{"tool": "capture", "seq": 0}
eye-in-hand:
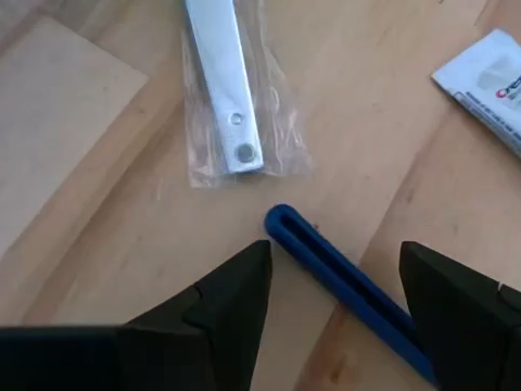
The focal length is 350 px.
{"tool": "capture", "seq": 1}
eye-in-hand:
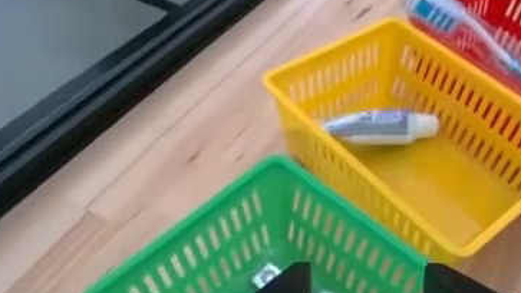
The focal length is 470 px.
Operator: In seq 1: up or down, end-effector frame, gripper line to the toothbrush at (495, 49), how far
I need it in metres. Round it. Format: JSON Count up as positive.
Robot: {"up_m": 0.05}
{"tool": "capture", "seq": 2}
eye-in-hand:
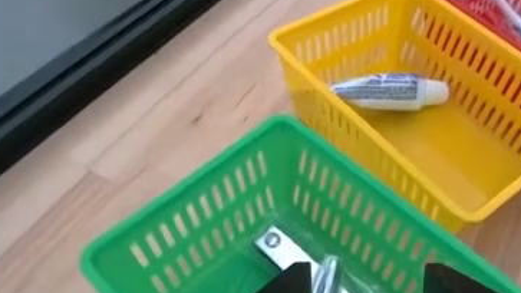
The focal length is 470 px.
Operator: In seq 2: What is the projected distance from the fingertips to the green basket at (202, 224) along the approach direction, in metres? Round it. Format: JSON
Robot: {"answer_m": 0.10}
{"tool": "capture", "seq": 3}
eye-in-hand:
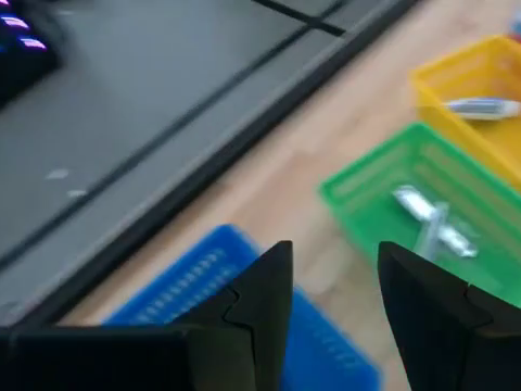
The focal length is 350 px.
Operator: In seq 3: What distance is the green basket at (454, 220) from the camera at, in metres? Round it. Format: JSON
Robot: {"answer_m": 0.30}
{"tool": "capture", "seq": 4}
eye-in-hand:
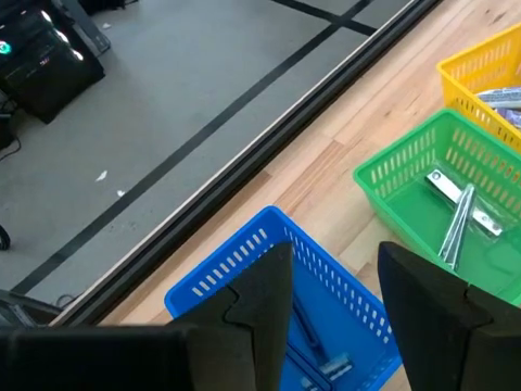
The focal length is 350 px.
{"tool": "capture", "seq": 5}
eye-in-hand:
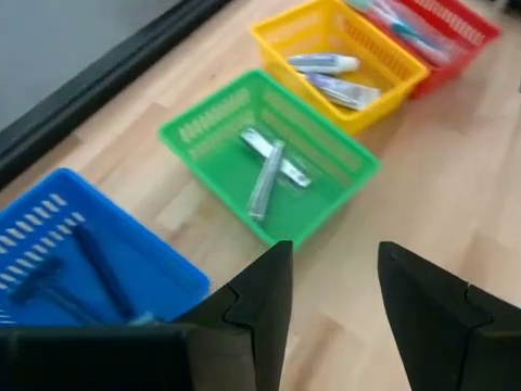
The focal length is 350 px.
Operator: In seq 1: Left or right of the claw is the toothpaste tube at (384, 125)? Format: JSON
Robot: {"answer": "right"}
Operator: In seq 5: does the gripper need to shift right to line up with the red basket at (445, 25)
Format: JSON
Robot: {"answer": true}
